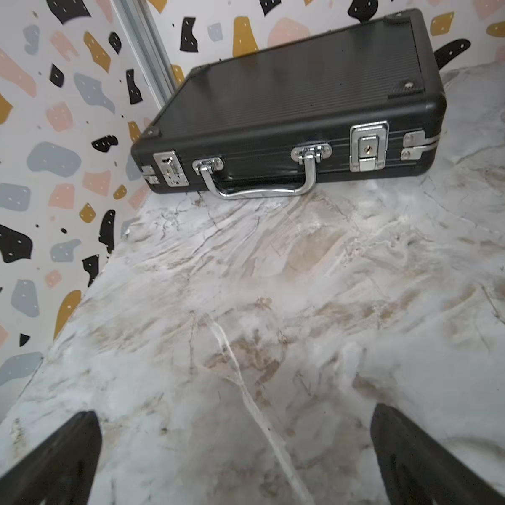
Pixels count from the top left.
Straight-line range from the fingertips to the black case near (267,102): 28 cm.
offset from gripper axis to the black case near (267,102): Right: 3 cm and up: 9 cm.
